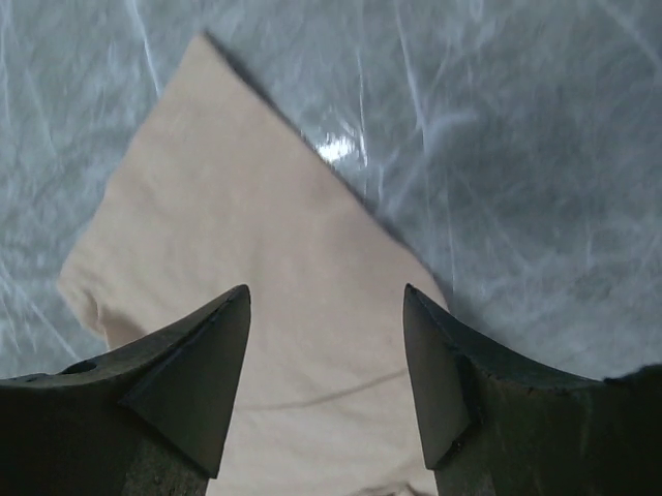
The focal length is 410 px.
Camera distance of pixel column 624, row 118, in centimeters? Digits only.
14.5
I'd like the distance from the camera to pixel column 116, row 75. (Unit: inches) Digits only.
7.6
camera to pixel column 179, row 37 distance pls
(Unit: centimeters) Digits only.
17.8
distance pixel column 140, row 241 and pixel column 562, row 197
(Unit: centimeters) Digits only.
20.9
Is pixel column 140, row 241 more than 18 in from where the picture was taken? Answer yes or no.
no
